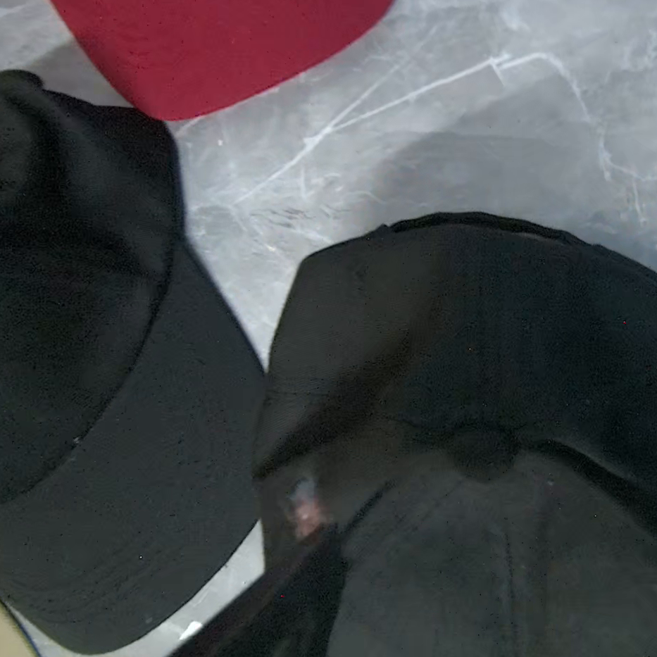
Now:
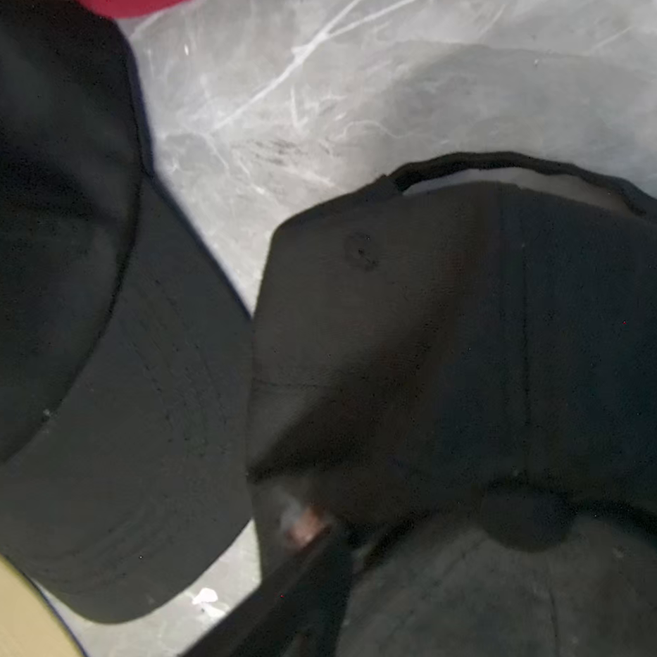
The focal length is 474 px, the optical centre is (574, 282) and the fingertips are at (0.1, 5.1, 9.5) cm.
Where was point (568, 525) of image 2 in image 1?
[512, 456]
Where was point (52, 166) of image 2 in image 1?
[109, 232]
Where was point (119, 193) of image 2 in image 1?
[157, 253]
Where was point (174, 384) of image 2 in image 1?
[188, 413]
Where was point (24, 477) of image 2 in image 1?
[46, 503]
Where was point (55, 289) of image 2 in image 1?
[100, 330]
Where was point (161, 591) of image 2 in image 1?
[158, 610]
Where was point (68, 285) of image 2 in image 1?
[110, 327]
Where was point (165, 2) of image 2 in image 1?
[208, 109]
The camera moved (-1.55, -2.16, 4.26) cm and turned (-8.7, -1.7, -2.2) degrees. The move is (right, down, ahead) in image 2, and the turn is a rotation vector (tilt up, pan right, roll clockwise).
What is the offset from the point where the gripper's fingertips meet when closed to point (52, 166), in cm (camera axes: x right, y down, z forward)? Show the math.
In image 1: (109, 232)
Lens distortion: small
Without the rotation = (109, 232) rotated by (8.7, 1.7, 2.2) degrees = (126, 142)
Disparity in x = 126 - 52 = 74 px
Pixels from centre = 126 - 574 = -448 px
Depth = (focal length · move right - pixels from centre · move ahead) / disparity = (474 · (-1.55) - (-448) · 4.26) / 74 = (-734.7 - (-1908.48)) / 74 = 1173.78 / 74 = 15.9 cm
Right of the camera ≈ -17.6 cm
Down from the camera ≈ -3.6 cm
From the fingertips = (right, down, depth) - fingertips = (-17.6, -3.6, 15.9) - (0.1, 5.1, 9.5) = (-17.7, -8.7, 6.4) cm
Would closing now pinch that exact spot? no
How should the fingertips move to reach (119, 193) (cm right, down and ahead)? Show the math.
In image 1: (157, 253)
Lens distortion: small
Without the rotation = (157, 253) rotated by (8.7, 1.7, 2.2) degrees = (175, 165)
Disparity in x = 175 - 119 = 56 px
Pixels from centre = 175 - 574 = -399 px
Depth = (focal length · move right - pixels from centre · move ahead) / disparity = (474 · (-1.55) - (-399) · 4.26) / 56 = (-734.7 - (-1699.74)) / 56 = 965.04 / 56 = 17.2 cm
Right of the camera ≈ -16.6 cm
Down from the camera ≈ -3.0 cm
From the fingertips = (right, down, depth) - fingertips = (-16.6, -3.0, 17.2) - (0.1, 5.1, 9.5) = (-16.7, -8.1, 7.7) cm
Would closing now pinch that exact spot? no
